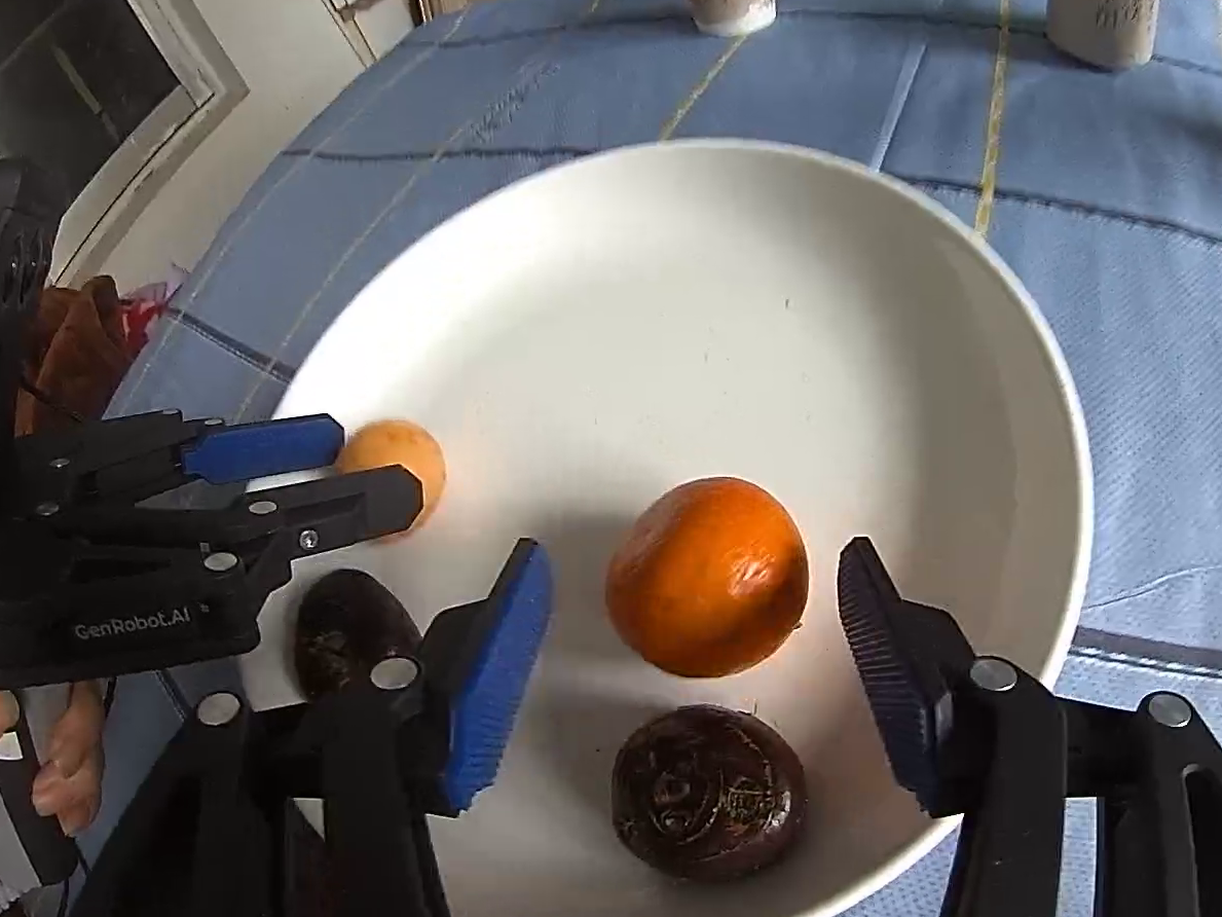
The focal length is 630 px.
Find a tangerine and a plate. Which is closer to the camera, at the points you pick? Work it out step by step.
Tangerine: pixel (707, 574), depth ≈ 11.8 cm
Plate: pixel (674, 329), depth ≈ 21.2 cm
Depths: 11.8 < 21.2
Closer to the camera: tangerine
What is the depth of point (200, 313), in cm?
33.4
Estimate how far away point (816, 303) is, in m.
0.203
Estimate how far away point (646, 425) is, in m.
0.195
